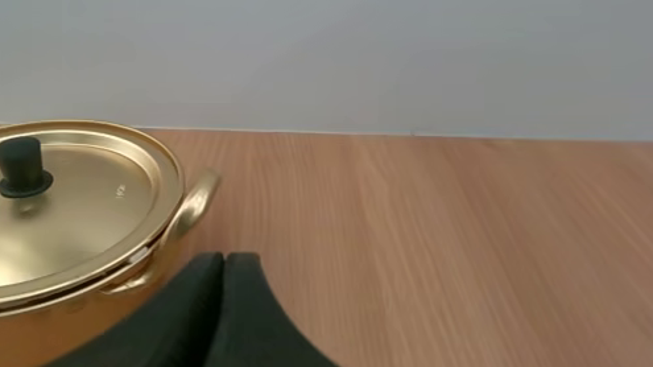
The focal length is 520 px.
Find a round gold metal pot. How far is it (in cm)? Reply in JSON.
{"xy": [7, 280], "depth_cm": 21.6}
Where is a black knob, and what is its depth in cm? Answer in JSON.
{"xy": [25, 178], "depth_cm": 26.1}
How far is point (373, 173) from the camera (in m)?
0.44
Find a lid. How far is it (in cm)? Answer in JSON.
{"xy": [7, 217], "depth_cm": 24.8}
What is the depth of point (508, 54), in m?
0.47
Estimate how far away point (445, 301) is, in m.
0.31
